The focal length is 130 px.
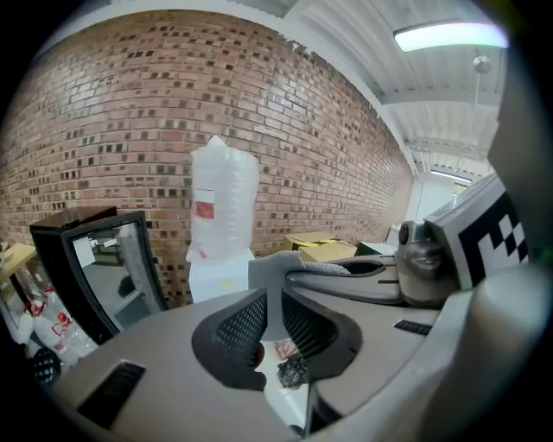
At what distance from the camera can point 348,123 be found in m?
1.085

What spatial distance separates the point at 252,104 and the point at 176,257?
3.479 ft

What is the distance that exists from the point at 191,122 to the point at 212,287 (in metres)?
0.836

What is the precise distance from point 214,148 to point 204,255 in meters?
0.414

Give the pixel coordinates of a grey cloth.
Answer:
(274,271)

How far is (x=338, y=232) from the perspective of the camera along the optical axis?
4.806 feet

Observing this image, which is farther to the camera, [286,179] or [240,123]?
[286,179]

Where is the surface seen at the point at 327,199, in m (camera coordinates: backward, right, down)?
(-1.208, 0.482, -0.180)

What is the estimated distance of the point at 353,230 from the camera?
1669mm

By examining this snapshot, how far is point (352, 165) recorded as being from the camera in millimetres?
1281

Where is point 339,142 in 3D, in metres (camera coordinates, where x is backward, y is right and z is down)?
(-1.087, 0.588, -0.730)

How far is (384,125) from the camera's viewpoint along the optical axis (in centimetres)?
150.9

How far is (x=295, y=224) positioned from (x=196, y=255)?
78.2 cm

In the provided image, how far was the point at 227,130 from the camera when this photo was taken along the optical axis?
0.641 m

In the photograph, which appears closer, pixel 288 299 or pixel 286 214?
pixel 288 299

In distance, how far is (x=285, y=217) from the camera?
1008mm

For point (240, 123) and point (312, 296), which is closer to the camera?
point (312, 296)

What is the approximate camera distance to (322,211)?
4.001 feet
